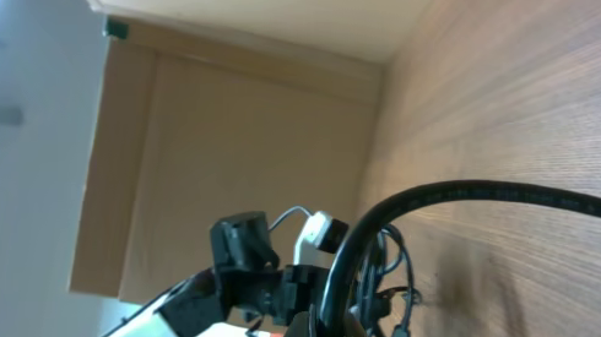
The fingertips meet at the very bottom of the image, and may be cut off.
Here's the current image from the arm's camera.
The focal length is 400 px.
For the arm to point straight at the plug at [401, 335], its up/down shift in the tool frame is 20.4cm down.
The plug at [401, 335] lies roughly 29.5cm from the fingertips.
